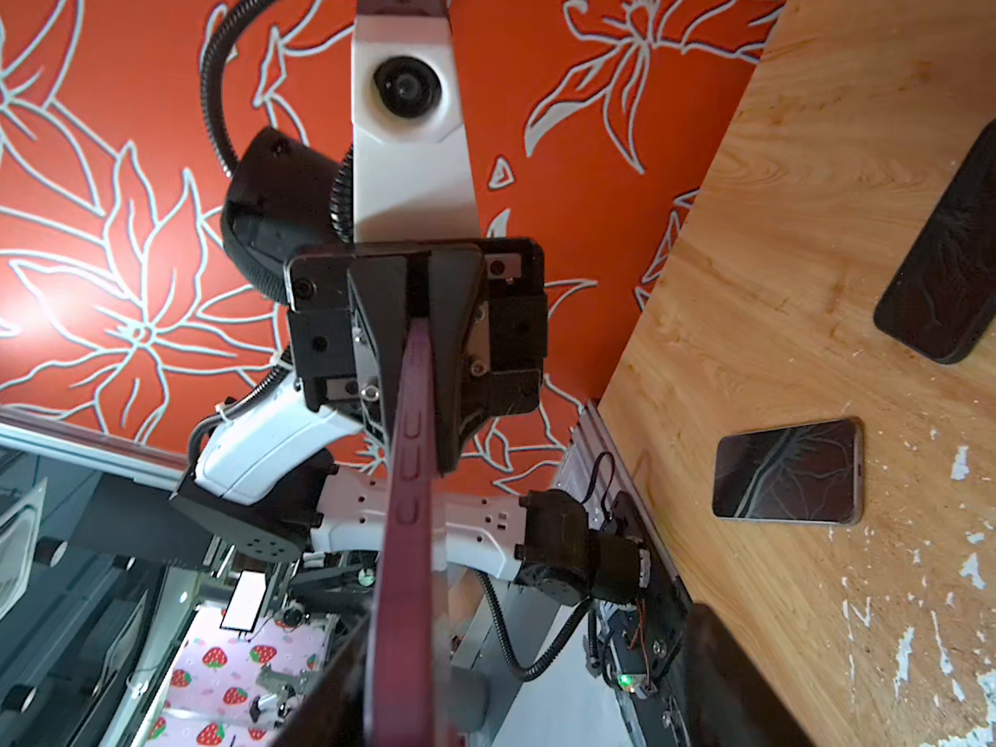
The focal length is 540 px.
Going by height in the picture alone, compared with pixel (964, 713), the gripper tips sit higher.
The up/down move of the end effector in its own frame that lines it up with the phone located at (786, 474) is 209 mm down.
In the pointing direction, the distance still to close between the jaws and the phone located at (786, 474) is 272 mm.
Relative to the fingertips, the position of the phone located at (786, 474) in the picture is higher.
